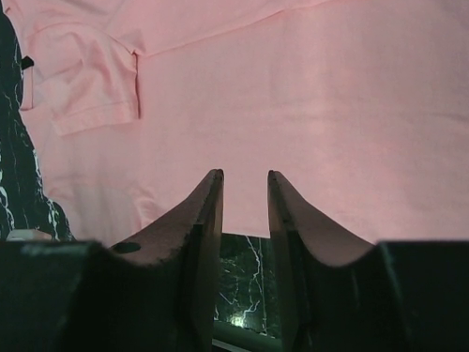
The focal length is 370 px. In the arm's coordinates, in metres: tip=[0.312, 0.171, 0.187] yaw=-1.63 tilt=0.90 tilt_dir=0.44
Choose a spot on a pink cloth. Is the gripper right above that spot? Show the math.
Pink cloth: at (350, 47)
Going straight down, the gripper lands at: (357, 133)
Offset right in the image: about -0.006 m
Offset up in the image: about 0.068 m
Image right, in the arm's axes = (cos(yaw), sin(yaw)) = (cos(-1.63), sin(-1.63)) = (-0.059, -0.998)
Image up, in the arm's axes = (-sin(yaw), cos(yaw)) = (0.998, -0.059)
Move = offset right * image right + offset up * image up = -0.006 * (-0.059, -0.998) + 0.068 * (0.998, -0.059) = (0.068, 0.002) m
Target = tip + move = (0.312, 0.171) + (0.068, 0.002) = (0.380, 0.173) m
Length of the move = sqrt(0.068^2 + 0.002^2) = 0.068 m
Lined up (within 0.02 m)? 0.068 >= 0.02, so no
